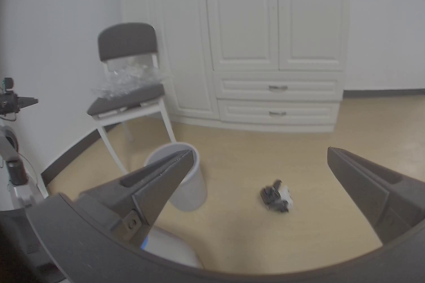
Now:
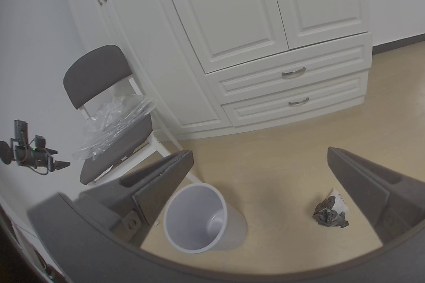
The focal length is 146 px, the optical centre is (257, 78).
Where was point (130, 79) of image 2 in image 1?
[153, 56]
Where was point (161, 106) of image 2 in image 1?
[168, 85]
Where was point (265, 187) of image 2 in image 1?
[231, 171]
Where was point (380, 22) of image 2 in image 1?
[370, 71]
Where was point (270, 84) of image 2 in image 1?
[259, 92]
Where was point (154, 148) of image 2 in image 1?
[159, 109]
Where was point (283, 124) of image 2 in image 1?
[261, 130]
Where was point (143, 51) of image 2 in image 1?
[172, 39]
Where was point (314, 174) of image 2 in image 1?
[274, 171]
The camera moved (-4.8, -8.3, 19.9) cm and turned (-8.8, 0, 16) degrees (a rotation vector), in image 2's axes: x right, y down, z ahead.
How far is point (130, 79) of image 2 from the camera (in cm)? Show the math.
Match in image 1: (153, 56)
Lens distortion: too large to triangulate
Depth by eye: about 61.8 cm
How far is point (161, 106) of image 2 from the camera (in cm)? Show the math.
Match in image 1: (168, 85)
Lens distortion: too large to triangulate
Depth by eye: about 78.3 cm
